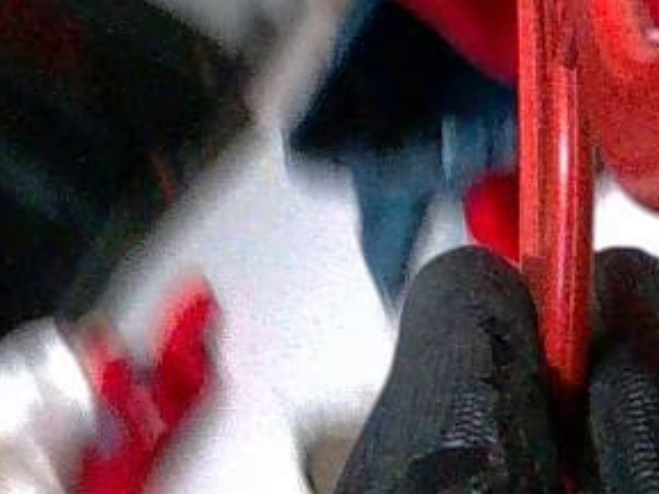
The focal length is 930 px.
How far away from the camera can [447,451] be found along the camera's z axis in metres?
0.063

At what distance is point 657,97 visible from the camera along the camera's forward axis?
56 millimetres

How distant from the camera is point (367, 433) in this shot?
71 mm

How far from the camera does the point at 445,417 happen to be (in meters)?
0.066

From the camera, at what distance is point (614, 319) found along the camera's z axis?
0.077 metres

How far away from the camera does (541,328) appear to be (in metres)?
0.080

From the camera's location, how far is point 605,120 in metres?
0.059

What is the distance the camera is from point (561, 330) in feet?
0.251
